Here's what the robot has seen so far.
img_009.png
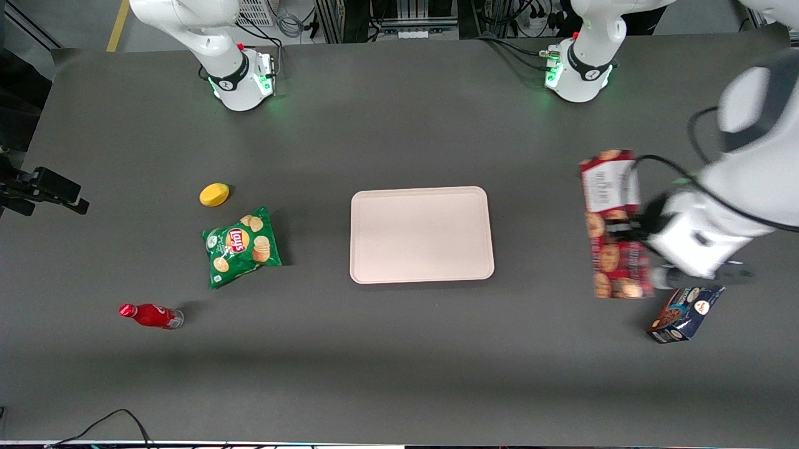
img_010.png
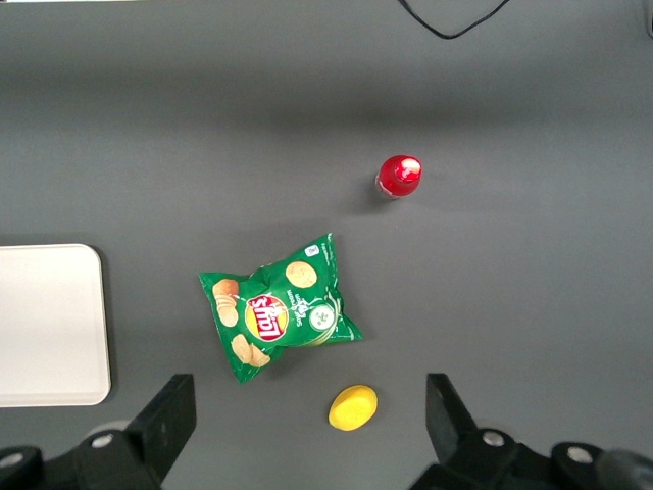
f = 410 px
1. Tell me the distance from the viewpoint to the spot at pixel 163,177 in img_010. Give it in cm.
60.0
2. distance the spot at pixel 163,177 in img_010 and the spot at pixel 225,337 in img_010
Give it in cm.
25.3
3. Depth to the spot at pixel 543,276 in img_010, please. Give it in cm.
61.7
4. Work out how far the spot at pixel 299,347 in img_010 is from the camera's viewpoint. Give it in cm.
60.1
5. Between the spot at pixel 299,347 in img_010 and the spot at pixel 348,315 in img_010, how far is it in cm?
8.7
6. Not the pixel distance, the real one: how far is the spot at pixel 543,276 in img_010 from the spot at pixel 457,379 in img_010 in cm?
20.6
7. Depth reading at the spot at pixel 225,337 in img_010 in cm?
56.7
